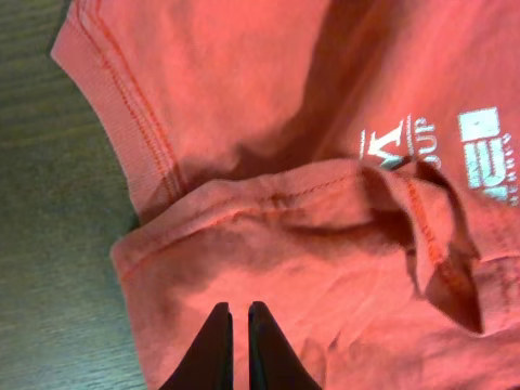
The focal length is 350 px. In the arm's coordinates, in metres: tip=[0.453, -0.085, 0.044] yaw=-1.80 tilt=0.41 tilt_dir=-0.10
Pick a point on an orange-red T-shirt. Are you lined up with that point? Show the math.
Orange-red T-shirt: pixel (272, 103)
Going straight down, the gripper lands at: (247, 278)
Error right in the image: about 0.009 m
Error up in the image: about 0.068 m
Image right, in the arm's axes = (cos(yaw), sin(yaw)) = (cos(-1.80), sin(-1.80)) = (-0.227, -0.974)
Image up, in the arm's axes = (-sin(yaw), cos(yaw)) = (0.974, -0.227)
Move = error right * image right + error up * image up = 0.009 * (-0.227, -0.974) + 0.068 * (0.974, -0.227) = (0.064, -0.024) m
Target = tip + move = (0.453, -0.085) + (0.064, -0.024) = (0.517, -0.109) m
Length of the move = sqrt(0.064^2 + (-0.024)^2) = 0.068 m
Lined up (within 0.02 m)? 0.068 >= 0.02, so no
